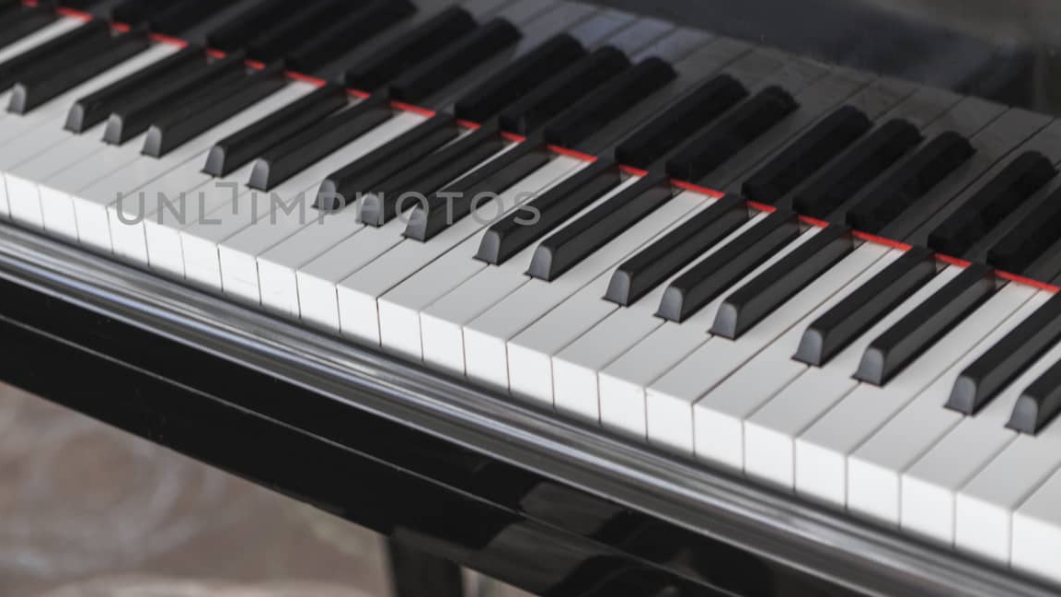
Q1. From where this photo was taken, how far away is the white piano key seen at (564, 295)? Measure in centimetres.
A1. approximately 110.1 centimetres

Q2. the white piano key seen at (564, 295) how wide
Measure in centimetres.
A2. approximately 2.4 centimetres

